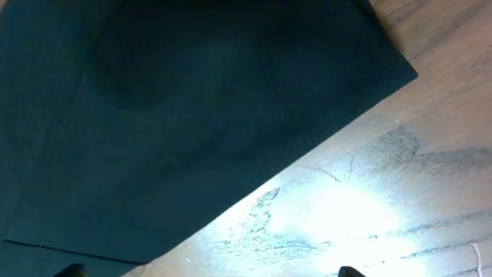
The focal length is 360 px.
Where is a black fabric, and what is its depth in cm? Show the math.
Position in the image: (166, 75)
Endpoints: (3, 9), (170, 247)
Size in the image = √((170 - 3)² + (247 - 9)²) = 291 px
Actual size ≈ 12.8 cm
Depth = focal length · actual size / size in the image = 360 · 12.8 / 291 = 15.8 cm
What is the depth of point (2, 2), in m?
0.145
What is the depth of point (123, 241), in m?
0.188
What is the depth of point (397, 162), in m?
0.147
